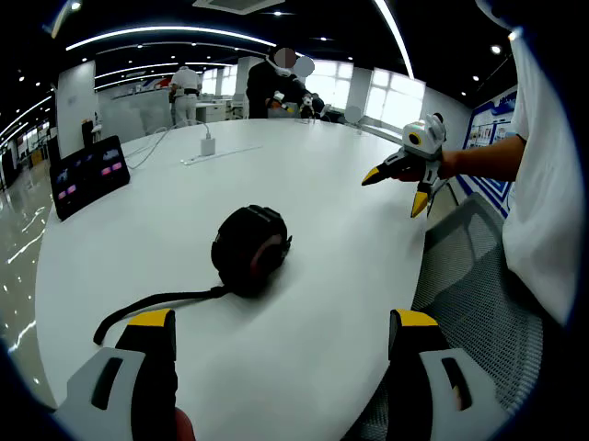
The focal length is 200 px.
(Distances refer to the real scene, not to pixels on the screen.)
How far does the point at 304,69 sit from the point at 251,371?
6412 mm

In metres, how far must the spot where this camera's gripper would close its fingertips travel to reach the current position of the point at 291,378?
0.085

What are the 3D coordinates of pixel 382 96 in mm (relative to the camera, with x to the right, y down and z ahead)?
(2524, -3485, 4017)

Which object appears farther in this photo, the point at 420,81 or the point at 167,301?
the point at 420,81

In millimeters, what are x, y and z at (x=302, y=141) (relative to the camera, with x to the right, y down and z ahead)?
(55, -362, 808)

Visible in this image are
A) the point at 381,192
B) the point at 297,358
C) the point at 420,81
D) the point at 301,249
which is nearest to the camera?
the point at 297,358

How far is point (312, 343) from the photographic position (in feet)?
0.551

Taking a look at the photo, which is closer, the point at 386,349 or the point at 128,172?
the point at 386,349

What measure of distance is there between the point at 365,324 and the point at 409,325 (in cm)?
13.0

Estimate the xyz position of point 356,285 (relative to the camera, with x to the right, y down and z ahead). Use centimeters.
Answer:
(8.8, 8.1, 23.6)

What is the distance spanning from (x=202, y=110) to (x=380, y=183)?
314.7 cm

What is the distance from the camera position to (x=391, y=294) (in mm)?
226

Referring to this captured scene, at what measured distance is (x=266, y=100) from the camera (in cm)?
136.8

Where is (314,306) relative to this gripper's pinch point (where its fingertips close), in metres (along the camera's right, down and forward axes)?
(0.024, 0.035, 0.089)

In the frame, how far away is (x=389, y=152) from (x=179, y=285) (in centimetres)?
125.4

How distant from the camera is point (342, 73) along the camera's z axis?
4.222 m

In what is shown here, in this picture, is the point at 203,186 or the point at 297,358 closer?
the point at 297,358

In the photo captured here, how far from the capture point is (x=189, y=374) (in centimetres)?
11.8

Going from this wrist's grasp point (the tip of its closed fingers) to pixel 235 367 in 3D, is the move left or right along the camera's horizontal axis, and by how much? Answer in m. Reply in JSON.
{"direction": "left", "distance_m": 0.053}

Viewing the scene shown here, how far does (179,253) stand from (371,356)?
267mm

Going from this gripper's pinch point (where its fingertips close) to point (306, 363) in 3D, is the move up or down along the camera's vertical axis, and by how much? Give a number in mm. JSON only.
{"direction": "down", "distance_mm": 75}

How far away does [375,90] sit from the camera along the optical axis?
159.11 inches

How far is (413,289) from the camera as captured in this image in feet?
0.771

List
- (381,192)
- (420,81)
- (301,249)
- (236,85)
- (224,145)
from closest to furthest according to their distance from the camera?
(301,249), (381,192), (224,145), (420,81), (236,85)

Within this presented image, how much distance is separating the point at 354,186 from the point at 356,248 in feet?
0.824

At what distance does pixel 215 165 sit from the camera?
1.559ft

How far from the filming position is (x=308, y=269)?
248 mm
